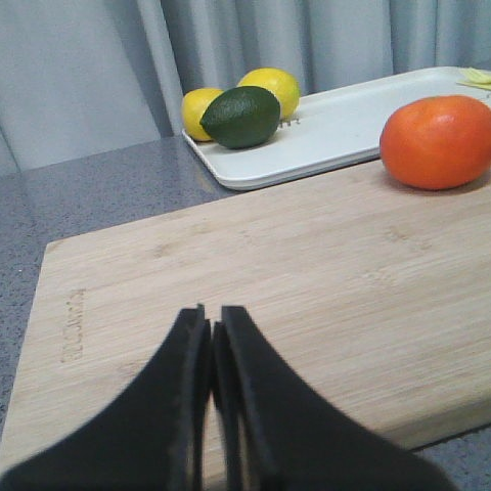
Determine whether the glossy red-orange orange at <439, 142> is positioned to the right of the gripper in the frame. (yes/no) Yes.
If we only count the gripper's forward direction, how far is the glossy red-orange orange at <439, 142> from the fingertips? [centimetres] Roughly 20.6 cm.
